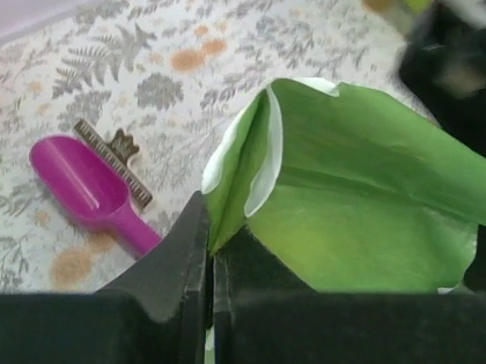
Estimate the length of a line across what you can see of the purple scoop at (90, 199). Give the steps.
Actual span ≈ 5.8 cm
Edge pixels: (73, 217), (117, 173)
Span in the image = √((117 − 73)² + (217 − 173)²) = 62 px
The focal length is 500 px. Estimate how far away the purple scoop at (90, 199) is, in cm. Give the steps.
Depth = focal length × actual span ÷ span in the image = 500 × 5.8 ÷ 62 = 46.8 cm
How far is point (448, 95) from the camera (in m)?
0.146
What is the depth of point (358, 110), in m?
0.127
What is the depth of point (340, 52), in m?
0.607
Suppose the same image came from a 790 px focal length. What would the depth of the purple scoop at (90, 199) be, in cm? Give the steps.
Depth = focal length × actual span ÷ span in the image = 790 × 5.8 ÷ 62 = 73.9 cm
